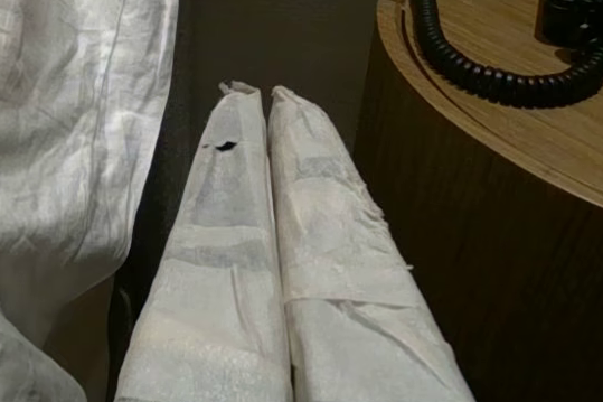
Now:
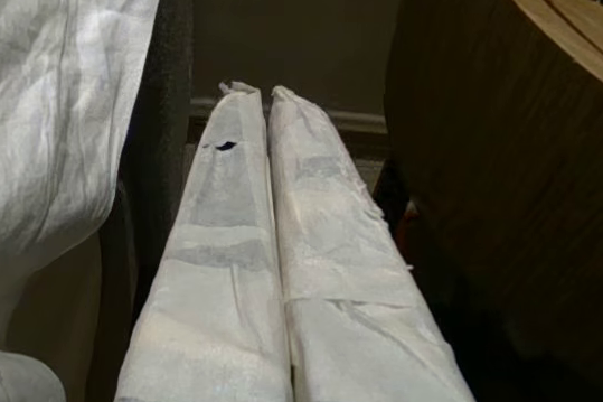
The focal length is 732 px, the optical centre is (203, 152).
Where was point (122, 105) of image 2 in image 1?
[137, 179]
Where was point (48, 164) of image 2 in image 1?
[85, 204]
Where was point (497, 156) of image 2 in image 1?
[427, 221]
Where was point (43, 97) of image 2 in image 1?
[81, 162]
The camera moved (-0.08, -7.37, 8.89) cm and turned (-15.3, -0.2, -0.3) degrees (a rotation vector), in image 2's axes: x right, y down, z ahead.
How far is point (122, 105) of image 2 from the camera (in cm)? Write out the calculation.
Same point in image 1: (137, 179)
Lens distortion: small
Corrected for the turn = (137, 179) rotated by (15.3, 0.2, 0.3) degrees = (138, -20)
Disparity in y = -20 - 105 = -125 px
Pixels from centre = -20 - 152 = -172 px
Depth = (focal length * move down - pixels from centre * move ahead) / disparity = (732 * (-7.37) - (-172) * 8.89) / (-125) = (-5394.84 - (-1529.08)) / (-125) = -3865.76 / (-125) = 30.9 cm
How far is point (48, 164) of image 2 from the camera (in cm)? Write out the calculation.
Same point in image 1: (85, 204)
Lens distortion: small
Corrected for the turn = (85, 204) rotated by (15.3, 0.2, 0.3) degrees = (86, 6)
Disparity in y = 6 - 164 = -158 px
Pixels from centre = 6 - 152 = -146 px
Depth = (focal length * move down - pixels from centre * move ahead) / disparity = (732 * (-7.37) - (-146) * 8.89) / (-158) = (-5394.84 - (-1297.94)) / (-158) = -4096.9 / (-158) = 25.9 cm
